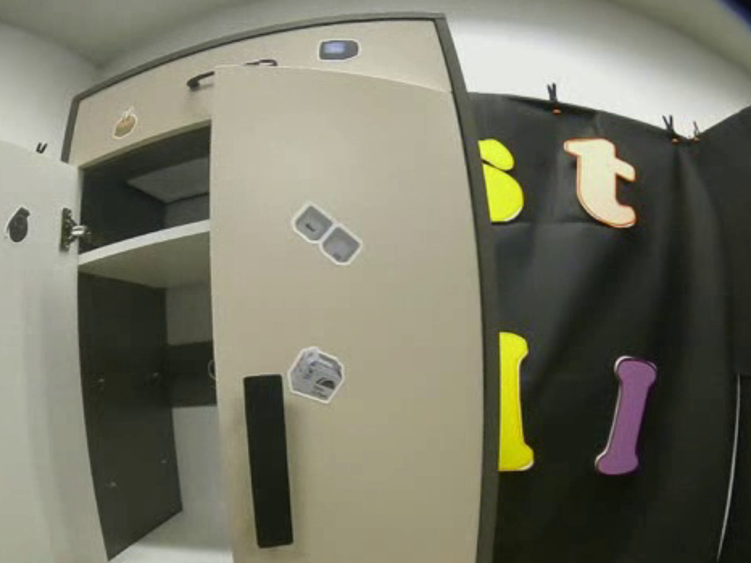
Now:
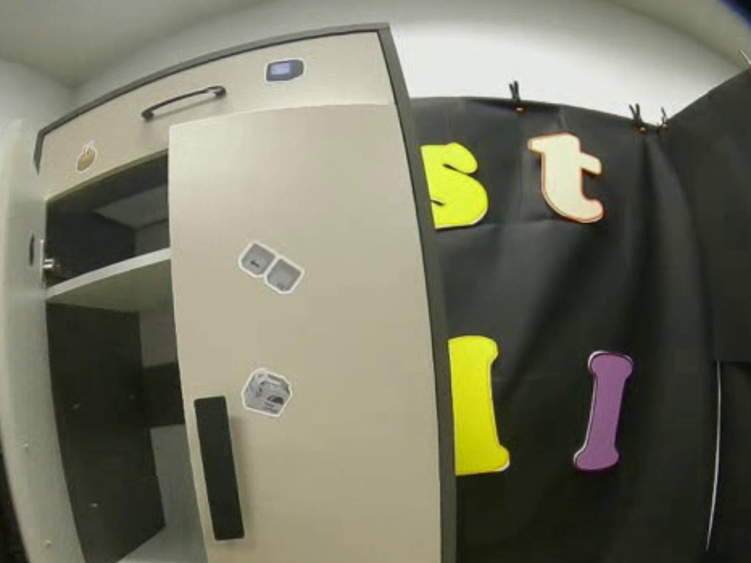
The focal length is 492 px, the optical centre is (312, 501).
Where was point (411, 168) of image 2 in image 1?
[466, 150]
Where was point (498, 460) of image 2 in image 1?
[523, 459]
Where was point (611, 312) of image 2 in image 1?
[639, 318]
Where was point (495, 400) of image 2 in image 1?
[523, 399]
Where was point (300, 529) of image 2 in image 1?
[340, 518]
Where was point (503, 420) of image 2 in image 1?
[529, 419]
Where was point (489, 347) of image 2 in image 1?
[520, 345]
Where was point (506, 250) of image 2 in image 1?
[539, 249]
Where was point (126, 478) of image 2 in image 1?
[145, 458]
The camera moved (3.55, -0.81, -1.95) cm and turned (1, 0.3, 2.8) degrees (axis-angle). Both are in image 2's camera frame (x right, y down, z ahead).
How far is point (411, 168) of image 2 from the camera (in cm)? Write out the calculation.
Same point in image 1: (466, 150)
Lens distortion: too large to triangulate
Depth ≈ 36.8 cm
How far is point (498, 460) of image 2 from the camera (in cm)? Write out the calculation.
Same point in image 1: (523, 459)
Lens distortion: too large to triangulate
Depth ≈ 94.0 cm
